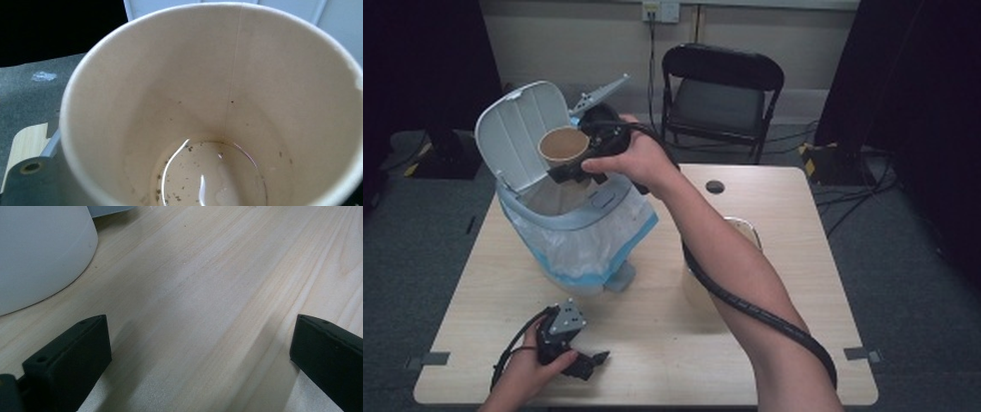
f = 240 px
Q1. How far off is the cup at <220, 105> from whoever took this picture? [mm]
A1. 160

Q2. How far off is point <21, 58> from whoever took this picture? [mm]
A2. 1300

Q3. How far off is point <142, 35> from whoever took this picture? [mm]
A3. 103

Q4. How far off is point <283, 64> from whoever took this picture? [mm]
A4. 101

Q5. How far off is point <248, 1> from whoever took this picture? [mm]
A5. 134

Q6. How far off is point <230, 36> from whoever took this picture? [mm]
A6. 113

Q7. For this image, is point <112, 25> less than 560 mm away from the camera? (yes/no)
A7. No

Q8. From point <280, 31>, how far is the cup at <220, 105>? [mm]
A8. 73

